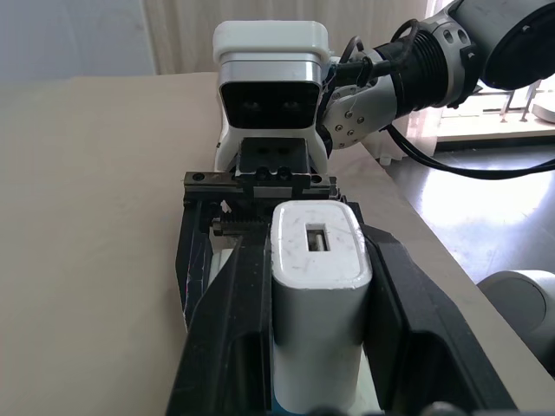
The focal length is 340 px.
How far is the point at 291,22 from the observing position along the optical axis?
0.132 metres

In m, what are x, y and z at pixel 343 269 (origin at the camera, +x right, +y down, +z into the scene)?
(0.014, 0.013, 0.075)

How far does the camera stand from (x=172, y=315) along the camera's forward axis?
16.8cm

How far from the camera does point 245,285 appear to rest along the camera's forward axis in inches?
2.66

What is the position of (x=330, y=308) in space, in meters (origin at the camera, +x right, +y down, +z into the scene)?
(0.011, 0.021, 0.072)

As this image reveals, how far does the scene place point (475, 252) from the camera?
115.8cm

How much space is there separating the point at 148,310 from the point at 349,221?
12.7 centimetres

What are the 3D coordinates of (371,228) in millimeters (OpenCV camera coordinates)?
(25, 5, 91)

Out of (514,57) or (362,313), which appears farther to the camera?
(514,57)

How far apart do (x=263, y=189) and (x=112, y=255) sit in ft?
0.364

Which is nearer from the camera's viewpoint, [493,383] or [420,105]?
[493,383]

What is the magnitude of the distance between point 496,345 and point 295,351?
4.80 inches

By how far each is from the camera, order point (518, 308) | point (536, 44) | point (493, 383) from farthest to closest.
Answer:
1. point (518, 308)
2. point (536, 44)
3. point (493, 383)

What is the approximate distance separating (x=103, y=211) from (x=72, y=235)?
29 millimetres

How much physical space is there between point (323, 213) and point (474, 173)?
10.49 inches

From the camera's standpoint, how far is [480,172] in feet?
0.982

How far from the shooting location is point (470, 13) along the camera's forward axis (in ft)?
0.801

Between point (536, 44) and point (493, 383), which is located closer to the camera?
point (493, 383)

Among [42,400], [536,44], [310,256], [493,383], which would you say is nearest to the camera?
[493,383]

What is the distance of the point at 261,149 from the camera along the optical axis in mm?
170

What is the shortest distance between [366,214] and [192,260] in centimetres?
13.9

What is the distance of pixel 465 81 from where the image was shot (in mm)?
246

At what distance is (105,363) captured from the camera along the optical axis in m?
0.149
